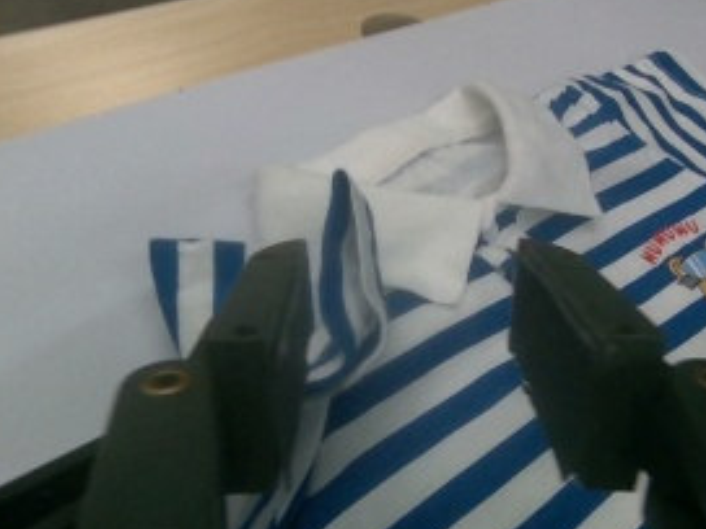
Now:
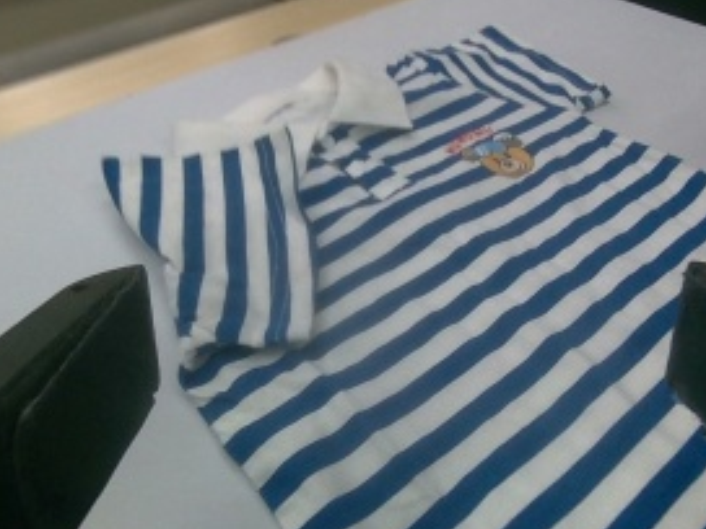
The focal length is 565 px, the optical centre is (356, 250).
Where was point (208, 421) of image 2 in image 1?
out of view
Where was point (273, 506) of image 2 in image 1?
out of view
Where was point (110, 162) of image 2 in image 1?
[163, 244]
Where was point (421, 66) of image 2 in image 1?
[593, 106]
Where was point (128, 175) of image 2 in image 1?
[191, 277]
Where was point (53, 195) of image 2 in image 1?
[60, 273]
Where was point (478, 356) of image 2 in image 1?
out of view
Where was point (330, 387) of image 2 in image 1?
out of view
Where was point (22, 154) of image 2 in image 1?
[12, 180]
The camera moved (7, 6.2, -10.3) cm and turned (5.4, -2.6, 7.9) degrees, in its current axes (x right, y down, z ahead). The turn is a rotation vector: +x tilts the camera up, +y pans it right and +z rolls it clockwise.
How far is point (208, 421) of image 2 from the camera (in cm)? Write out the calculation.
Match in image 1: out of view, so can't triangulate
Depth ≈ 19.3 cm
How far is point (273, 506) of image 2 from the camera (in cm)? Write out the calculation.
Match in image 1: out of view, so can't triangulate
Depth ≈ 17.4 cm
